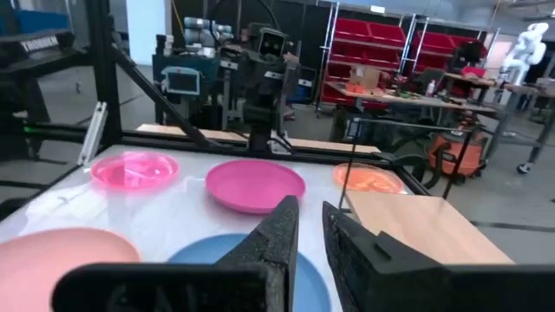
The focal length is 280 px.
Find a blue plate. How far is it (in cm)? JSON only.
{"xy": [203, 252], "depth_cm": 34.7}
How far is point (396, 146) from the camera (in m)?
2.93
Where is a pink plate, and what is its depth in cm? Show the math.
Pixel: (249, 185)
Edge pixels: (206, 187), (304, 187)
Size in the image = 304 - 206 = 98 px
Physical size ≈ 18.6 cm
Depth = focal length · physical size / size in the image = 280 · 18.6 / 98 = 53.1 cm
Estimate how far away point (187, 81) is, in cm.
252.1
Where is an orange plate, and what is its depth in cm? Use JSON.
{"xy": [370, 178], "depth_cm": 63.0}
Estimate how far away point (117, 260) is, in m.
0.33
